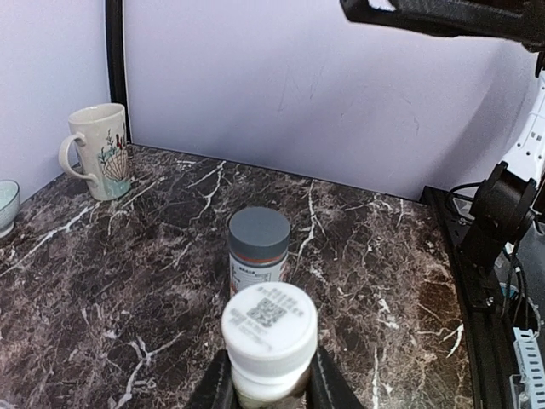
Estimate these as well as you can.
If an opening were sized for the square black QR-style code but the cap at (258, 229) needed to pass through, would it be too wide or too narrow?
Too narrow.
If the only one of the cap at (258, 229) and the square black QR-style code left unmoved is the one nearest the lens, is the cap at (258, 229) left unmoved?
No.
